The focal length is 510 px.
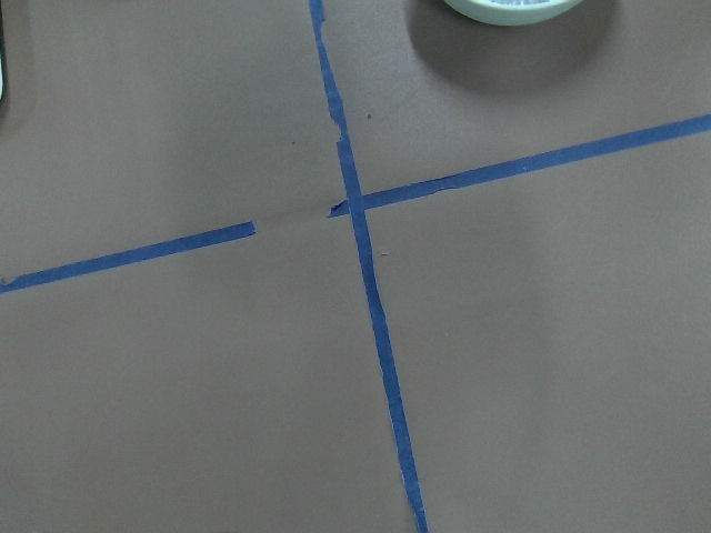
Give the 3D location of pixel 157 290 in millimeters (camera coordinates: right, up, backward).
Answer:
(-141, -18, -362)

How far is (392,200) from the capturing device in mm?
345

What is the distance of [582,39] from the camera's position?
33.6cm

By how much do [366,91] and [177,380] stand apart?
0.24m

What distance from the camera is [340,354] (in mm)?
342

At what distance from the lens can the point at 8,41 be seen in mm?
392

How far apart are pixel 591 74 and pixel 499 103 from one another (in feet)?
0.20

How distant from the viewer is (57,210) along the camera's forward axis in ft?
1.23

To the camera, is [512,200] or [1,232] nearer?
[512,200]

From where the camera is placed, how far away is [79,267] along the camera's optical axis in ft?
1.22

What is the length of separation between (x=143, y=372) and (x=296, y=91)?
223mm

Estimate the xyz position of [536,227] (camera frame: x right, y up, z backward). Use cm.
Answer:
(11.6, 2.4, -33.1)

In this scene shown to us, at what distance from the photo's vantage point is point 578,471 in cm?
31.8

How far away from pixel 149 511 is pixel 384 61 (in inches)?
13.70

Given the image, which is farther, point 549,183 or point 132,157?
point 132,157

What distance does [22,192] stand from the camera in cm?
38.1

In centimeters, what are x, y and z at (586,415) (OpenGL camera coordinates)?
(14.2, -9.4, -31.9)

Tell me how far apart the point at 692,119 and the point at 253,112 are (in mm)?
288

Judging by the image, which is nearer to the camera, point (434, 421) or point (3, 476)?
point (434, 421)

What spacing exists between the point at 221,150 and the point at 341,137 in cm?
8.6

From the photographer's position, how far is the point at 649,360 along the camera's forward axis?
31.7 centimetres
